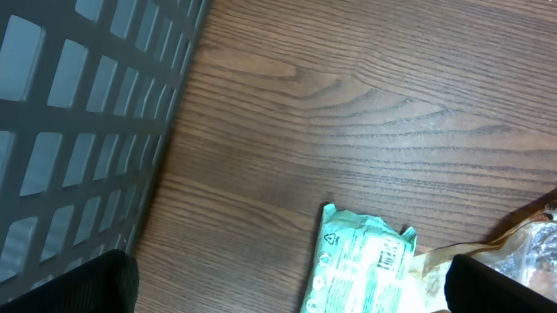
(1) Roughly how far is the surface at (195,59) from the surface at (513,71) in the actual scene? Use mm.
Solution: approximately 272 millimetres
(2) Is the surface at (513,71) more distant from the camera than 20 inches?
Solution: nope
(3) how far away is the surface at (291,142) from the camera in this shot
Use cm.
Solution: approximately 28.2 centimetres
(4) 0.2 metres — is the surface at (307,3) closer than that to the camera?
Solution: nope
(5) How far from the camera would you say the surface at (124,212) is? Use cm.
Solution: approximately 23.8 centimetres
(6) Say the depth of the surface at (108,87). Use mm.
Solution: approximately 162 millimetres
